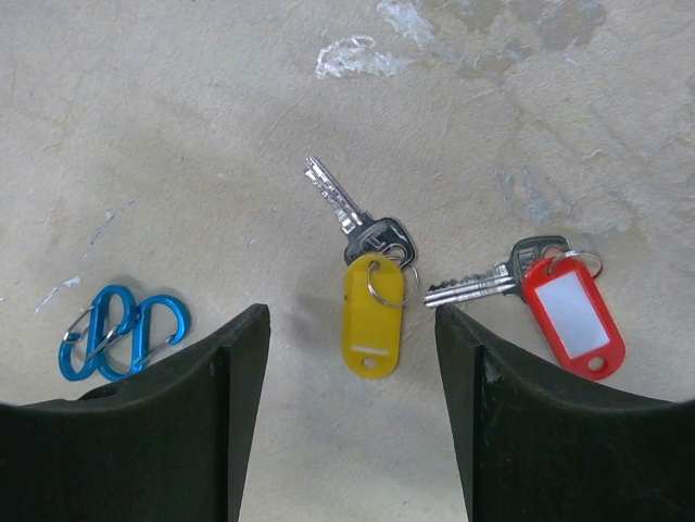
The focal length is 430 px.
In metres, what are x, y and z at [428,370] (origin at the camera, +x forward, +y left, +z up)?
(0.164, -0.028, -0.040)

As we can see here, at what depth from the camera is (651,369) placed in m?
0.149

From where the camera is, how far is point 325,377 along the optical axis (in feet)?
0.566

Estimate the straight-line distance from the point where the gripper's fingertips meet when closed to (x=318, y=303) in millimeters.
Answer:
22

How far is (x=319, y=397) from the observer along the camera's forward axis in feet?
0.573

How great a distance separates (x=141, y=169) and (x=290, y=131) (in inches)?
2.53

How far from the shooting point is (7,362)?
0.202 metres

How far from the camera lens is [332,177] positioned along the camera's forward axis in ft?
0.513

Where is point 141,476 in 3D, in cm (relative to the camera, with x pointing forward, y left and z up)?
(6.3, 3.2, -3.1)

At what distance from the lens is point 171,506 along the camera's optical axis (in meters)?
0.075

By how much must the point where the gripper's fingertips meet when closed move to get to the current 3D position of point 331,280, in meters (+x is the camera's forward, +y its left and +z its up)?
(0.014, 0.008, 0.011)

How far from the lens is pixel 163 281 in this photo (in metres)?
0.178

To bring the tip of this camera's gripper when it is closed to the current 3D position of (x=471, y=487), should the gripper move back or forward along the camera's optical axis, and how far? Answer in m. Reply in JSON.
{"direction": "back", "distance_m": 0.046}

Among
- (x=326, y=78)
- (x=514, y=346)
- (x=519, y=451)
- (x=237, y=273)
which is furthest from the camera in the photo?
(x=237, y=273)

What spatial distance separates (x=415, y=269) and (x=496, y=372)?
74mm

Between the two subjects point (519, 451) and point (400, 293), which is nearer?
point (519, 451)

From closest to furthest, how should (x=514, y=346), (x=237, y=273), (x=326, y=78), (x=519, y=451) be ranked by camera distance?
1. (x=519, y=451)
2. (x=514, y=346)
3. (x=326, y=78)
4. (x=237, y=273)

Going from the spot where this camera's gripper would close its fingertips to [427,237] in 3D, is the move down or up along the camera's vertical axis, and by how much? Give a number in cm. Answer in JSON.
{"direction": "up", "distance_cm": 2.6}

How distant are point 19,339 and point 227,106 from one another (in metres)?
0.150

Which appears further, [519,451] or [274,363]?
[274,363]

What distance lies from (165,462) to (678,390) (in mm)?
166

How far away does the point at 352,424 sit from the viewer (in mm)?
174

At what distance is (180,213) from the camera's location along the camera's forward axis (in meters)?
0.170

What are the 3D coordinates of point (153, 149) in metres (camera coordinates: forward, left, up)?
(0.167, 0.079, 0.046)

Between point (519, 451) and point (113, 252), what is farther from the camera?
point (113, 252)

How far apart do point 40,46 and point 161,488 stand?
0.183m

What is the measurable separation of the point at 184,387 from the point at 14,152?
167 millimetres
